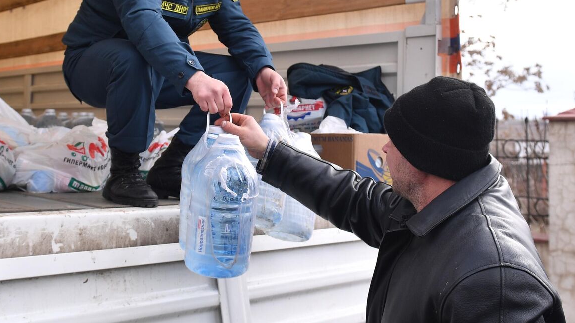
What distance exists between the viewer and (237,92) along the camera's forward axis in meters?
2.76

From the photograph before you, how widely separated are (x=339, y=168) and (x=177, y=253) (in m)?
0.56

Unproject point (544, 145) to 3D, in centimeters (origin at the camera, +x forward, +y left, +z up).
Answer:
(755, -279, 18)

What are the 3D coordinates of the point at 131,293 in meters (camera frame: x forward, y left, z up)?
(1.95, 0.45, -0.38)

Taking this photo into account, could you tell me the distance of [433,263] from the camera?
1.45 meters

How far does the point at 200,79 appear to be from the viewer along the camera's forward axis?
201 cm

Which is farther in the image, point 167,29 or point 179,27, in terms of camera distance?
point 179,27

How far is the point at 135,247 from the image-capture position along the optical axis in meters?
2.00

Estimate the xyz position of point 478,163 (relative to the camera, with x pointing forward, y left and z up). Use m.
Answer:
(1.53, -0.42, 0.00)

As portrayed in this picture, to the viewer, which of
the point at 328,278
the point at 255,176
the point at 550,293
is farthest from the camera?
the point at 328,278

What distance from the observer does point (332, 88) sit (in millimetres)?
3549

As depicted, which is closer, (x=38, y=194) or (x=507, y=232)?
(x=507, y=232)

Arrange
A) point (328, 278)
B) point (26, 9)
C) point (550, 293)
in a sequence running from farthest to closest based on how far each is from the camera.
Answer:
point (26, 9), point (328, 278), point (550, 293)

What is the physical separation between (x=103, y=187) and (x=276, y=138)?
692mm

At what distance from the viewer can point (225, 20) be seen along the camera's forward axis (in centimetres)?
282

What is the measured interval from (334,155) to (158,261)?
1321 mm

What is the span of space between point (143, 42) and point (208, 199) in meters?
0.59

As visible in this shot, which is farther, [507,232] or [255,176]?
[255,176]

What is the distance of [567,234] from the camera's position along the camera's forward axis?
6.80 metres

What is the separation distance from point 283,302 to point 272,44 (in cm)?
199

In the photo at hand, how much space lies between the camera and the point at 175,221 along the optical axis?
215 centimetres

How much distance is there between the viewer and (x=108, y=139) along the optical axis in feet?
8.03

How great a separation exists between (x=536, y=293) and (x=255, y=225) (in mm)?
1127
